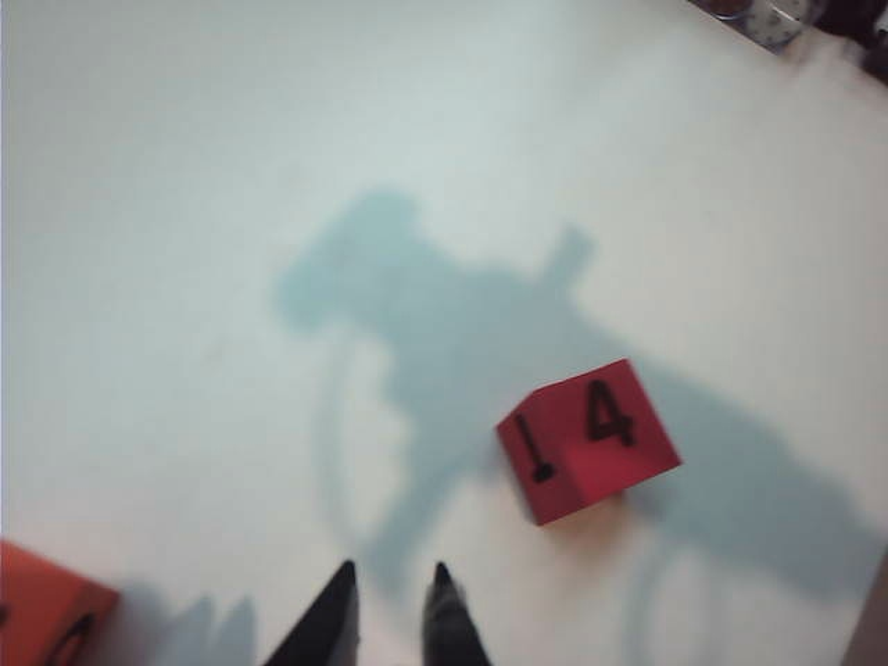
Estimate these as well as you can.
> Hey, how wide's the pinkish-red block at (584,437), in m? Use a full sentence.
The pinkish-red block at (584,437) is approximately 0.068m in width.
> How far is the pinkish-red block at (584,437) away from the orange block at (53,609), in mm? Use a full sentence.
Taking depth into account, the pinkish-red block at (584,437) and the orange block at (53,609) are 191mm apart.
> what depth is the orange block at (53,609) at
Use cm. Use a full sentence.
Along the camera's viewing axis, the orange block at (53,609) is 18.6cm out.
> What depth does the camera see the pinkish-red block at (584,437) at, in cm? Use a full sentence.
The pinkish-red block at (584,437) sits 25.9cm from the camera.
